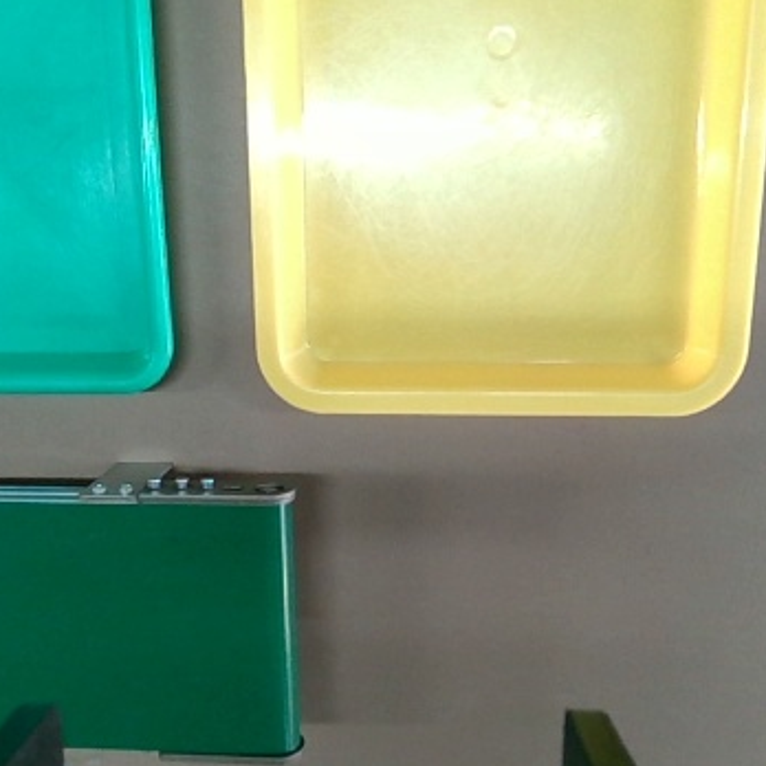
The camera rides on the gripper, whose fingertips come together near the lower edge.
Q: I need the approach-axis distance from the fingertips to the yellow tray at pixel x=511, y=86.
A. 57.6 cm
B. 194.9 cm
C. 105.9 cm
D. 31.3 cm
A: D
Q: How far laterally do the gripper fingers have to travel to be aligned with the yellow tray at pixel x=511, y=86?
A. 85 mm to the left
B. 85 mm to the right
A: B
